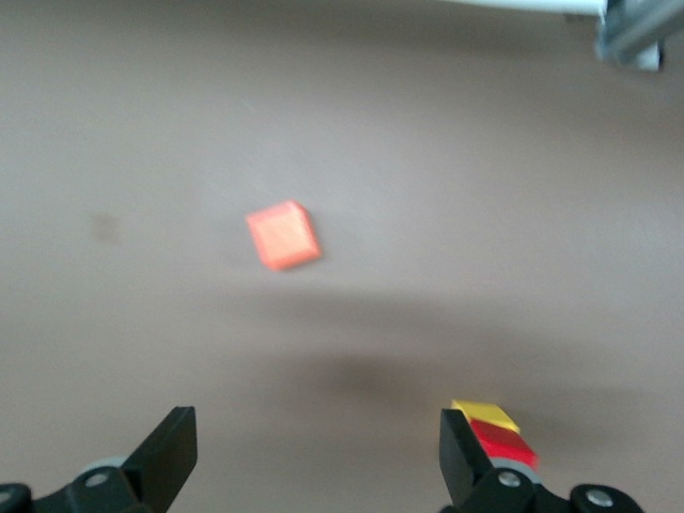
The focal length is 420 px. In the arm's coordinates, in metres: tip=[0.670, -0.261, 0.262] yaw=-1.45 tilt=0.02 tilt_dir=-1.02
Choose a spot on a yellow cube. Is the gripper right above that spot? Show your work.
Yellow cube: at (485, 412)
Spot straight below the gripper: (331, 299)
Error right in the image ≈ 0.156 m
Error up in the image ≈ -0.116 m
Image right, in the arm's axes = (cos(yaw), sin(yaw)) = (cos(-1.45), sin(-1.45)) = (0.121, -0.993)
Image up, in the arm's axes = (-sin(yaw), cos(yaw)) = (0.993, 0.121)
Move = error right × image right + error up × image up = 0.156 × (0.121, -0.993) + (-0.116) × (0.993, 0.121) = (-0.096, -0.169) m
New position = tip + move = (0.670, -0.261) + (-0.096, -0.169) = (0.574, -0.430) m
Length of the move = √((-0.096)² + (-0.169)²) = 0.194 m
Lined up (within 0.02 m)? 0.194 ≥ 0.02, so no
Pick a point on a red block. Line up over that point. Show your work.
Red block: at (499, 442)
Spot straight below the gripper: (331, 299)
Error right in the image ≈ 0.145 m
Error up in the image ≈ -0.113 m
Image right, in the arm's axes = (cos(yaw), sin(yaw)) = (cos(-1.45), sin(-1.45)) = (0.121, -0.993)
Image up, in the arm's axes = (-sin(yaw), cos(yaw)) = (0.993, 0.121)
Move = error right × image right + error up × image up = 0.145 × (0.121, -0.993) + (-0.113) × (0.993, 0.121) = (-0.095, -0.158) m
New position = tip + move = (0.670, -0.261) + (-0.095, -0.158) = (0.575, -0.419) m
Length of the move = √((-0.095)² + (-0.158)²) = 0.184 m
Lined up already (within 0.02 m)? 0.184 ≥ 0.02, so no
